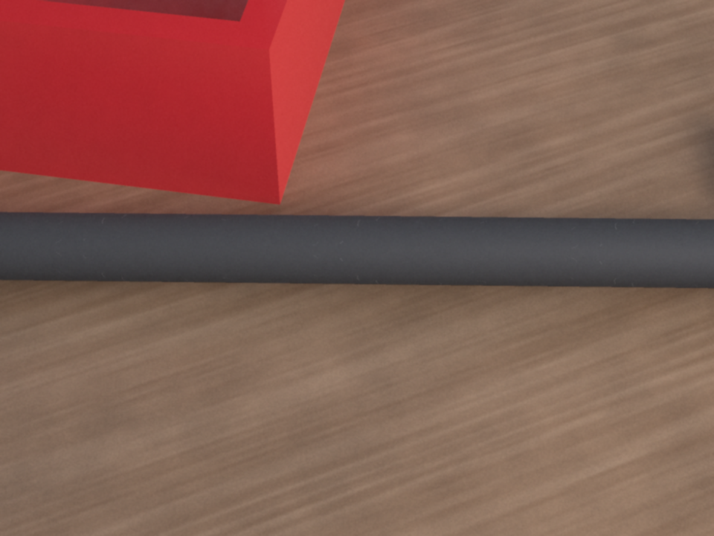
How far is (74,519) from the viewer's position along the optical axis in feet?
1.435

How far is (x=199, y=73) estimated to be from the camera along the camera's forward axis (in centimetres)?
49.3

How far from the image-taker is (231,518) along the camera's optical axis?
43.7 centimetres

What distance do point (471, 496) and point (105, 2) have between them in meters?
0.301

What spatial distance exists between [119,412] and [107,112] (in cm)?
11.8

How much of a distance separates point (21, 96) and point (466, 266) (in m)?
0.179

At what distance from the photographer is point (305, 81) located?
0.554m

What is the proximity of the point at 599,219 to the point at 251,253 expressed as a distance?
12.5 centimetres

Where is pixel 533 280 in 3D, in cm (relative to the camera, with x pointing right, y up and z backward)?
(6.3, -0.4, -49.0)

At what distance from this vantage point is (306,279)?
49.3cm

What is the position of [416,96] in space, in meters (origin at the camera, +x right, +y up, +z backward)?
(0.025, 0.072, -0.578)

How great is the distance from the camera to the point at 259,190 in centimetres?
53.0

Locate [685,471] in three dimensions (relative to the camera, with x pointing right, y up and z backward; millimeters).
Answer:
(106, -66, -448)

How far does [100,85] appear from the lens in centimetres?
50.6

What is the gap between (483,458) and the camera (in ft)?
1.483

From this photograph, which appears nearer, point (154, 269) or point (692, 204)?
point (154, 269)

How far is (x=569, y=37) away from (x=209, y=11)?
16.0cm

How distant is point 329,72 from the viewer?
0.589m

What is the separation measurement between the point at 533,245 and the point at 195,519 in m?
0.151

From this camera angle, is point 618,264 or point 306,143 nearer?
point 618,264
